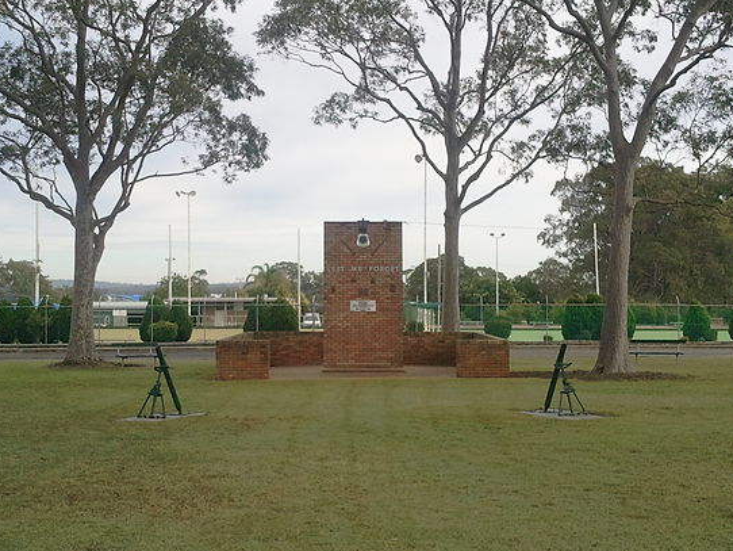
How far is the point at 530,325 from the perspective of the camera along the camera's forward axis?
162 ft

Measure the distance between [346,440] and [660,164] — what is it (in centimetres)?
1758

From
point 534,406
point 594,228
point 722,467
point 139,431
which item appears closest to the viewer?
point 722,467

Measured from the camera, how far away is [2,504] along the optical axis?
316 inches

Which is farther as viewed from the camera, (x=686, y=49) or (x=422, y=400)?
(x=686, y=49)

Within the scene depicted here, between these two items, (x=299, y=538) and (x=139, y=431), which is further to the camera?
(x=139, y=431)

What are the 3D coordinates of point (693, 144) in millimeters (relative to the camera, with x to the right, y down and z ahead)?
(8143, -3270, 24601)

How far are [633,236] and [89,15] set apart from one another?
1723 inches

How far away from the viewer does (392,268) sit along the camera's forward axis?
23.7 metres

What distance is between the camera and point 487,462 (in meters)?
9.91

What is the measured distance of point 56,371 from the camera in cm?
2477

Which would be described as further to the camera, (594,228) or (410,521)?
(594,228)

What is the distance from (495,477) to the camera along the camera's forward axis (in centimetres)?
905

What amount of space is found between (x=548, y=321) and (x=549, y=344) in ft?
21.1

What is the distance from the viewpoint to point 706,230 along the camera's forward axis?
61988 mm

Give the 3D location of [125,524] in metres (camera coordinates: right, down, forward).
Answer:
(-1.77, 1.83, 7.24)

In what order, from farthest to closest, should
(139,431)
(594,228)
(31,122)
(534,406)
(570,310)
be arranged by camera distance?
1. (594,228)
2. (570,310)
3. (31,122)
4. (534,406)
5. (139,431)

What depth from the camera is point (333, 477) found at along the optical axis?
9.12m

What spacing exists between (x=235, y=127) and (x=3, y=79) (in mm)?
6635

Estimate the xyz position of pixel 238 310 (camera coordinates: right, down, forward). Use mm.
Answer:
(-8141, 2243, 62711)

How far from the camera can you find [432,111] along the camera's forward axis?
109 feet

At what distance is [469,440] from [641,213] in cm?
5331

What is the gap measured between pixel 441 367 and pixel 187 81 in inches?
388
